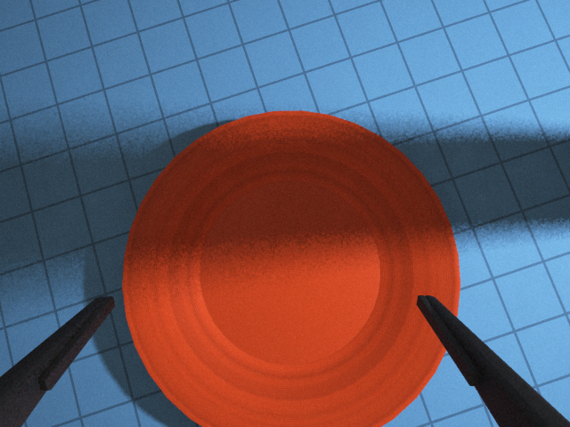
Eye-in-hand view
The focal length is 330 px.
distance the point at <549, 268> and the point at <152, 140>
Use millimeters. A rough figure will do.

321 mm

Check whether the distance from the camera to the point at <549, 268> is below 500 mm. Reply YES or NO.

YES

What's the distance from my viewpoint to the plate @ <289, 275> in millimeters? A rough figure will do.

249 mm

